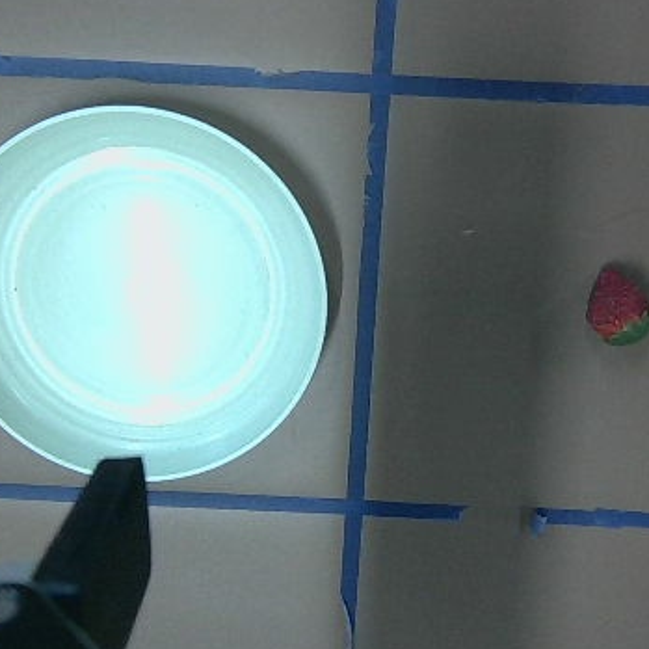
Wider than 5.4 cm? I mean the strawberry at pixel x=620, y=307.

No

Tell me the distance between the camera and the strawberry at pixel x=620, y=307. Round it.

44 cm

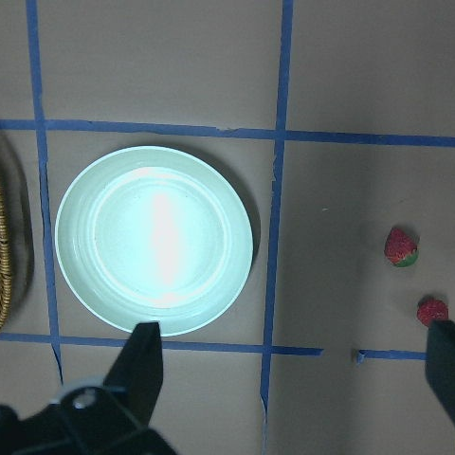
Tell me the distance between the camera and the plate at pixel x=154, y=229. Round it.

46 cm

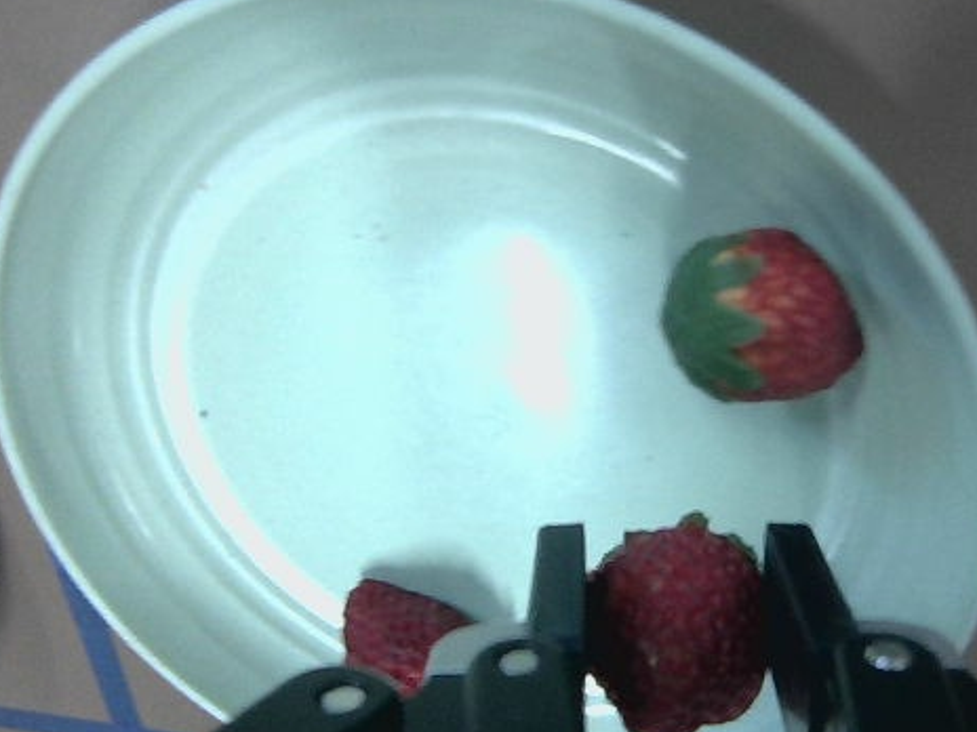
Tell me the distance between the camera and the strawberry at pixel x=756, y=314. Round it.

16 cm

